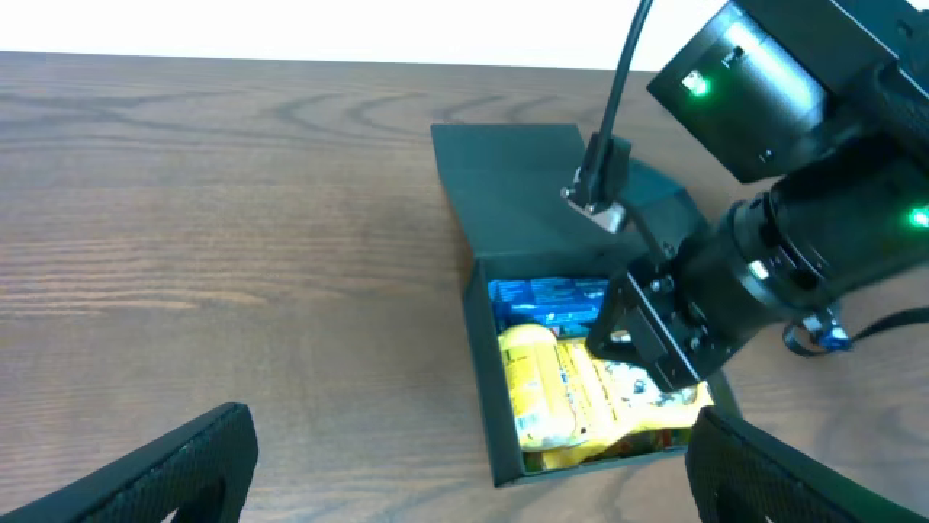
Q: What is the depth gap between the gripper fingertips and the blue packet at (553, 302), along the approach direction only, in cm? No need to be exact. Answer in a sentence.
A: In the gripper's forward direction, the gap from the tips to the blue packet at (553, 302) measures 31 centimeters.
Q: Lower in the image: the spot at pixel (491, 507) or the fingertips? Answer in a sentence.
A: In the image, the spot at pixel (491, 507) appears lower than the fingertips.
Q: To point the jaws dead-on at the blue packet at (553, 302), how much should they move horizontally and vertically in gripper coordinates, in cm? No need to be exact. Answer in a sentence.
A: Aligning the claw with the blue packet at (553, 302) in gripper coordinates takes 8 centimeters right and 16 centimeters down.
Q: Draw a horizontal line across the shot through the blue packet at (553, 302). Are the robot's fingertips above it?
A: No.
